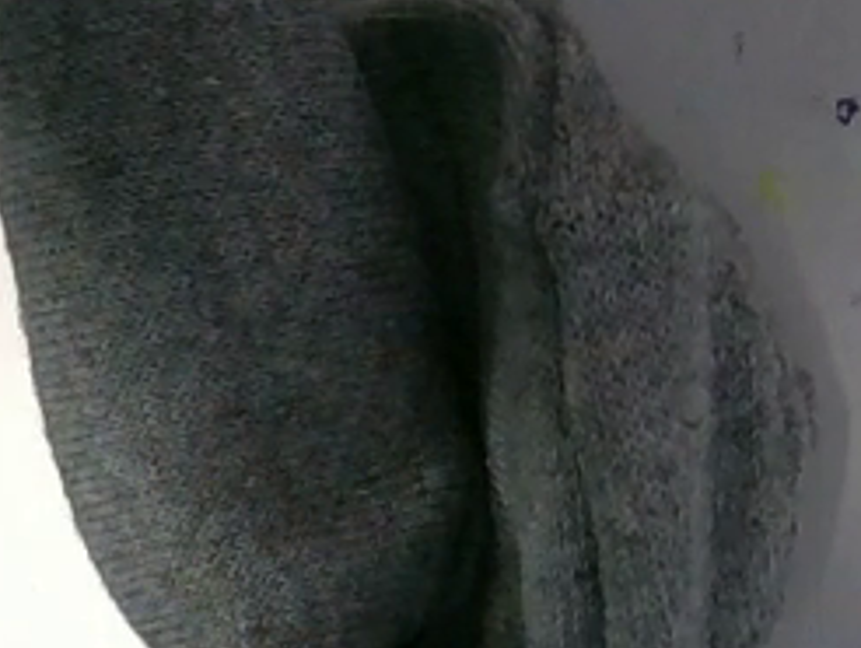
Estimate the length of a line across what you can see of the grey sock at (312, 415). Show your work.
True size ≈ 6.0 cm
Endpoints: (72, 494), (745, 275)
Size in pixels = sqrt((745 - 72)^2 + (494 - 275)^2) = 708 px
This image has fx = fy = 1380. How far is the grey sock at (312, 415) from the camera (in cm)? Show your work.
Depth = focal length * true size / size in pixels = 1380 * 6.0 / 708 = 11.7 cm
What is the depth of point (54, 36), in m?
0.112
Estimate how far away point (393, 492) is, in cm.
11.7
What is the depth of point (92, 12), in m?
0.111
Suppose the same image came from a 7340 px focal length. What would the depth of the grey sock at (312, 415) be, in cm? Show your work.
Depth = focal length * true size / size in pixels = 7340 * 6.0 / 708 = 62.2 cm
